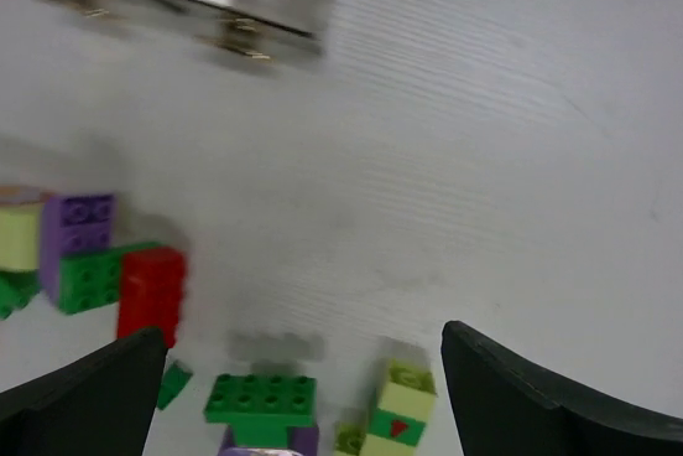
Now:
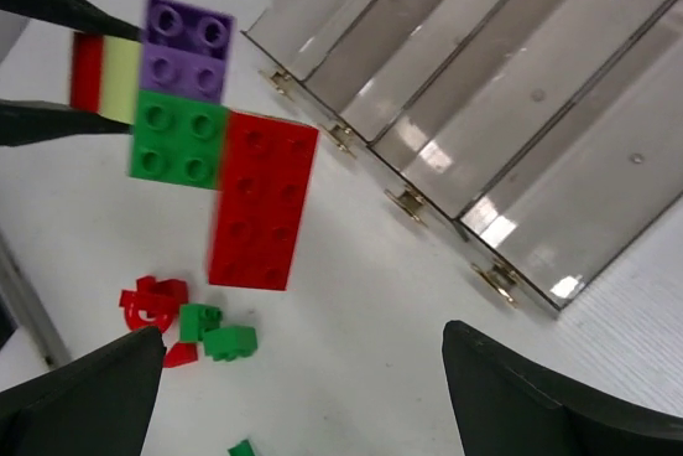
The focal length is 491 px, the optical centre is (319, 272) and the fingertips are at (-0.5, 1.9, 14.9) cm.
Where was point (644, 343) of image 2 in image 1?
[418, 30]
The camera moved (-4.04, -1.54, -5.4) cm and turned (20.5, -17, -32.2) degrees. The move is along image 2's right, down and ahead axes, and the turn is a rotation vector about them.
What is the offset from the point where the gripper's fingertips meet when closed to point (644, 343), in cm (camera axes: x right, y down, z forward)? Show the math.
Same point in image 1: (418, 30)
Lens distortion: small, but there's too little parallax to triangulate reliably
Estimated depth ≈ 29.4 cm
Right of the camera ≈ 19.7 cm
Down from the camera ≈ 4.3 cm
From the fingertips = (right, down, depth) - fingertips = (19.7, 4.3, 29.4) - (-0.5, 1.9, 14.9) = (20.2, 2.4, 14.5) cm
Would the fingertips close on that exact spot? no
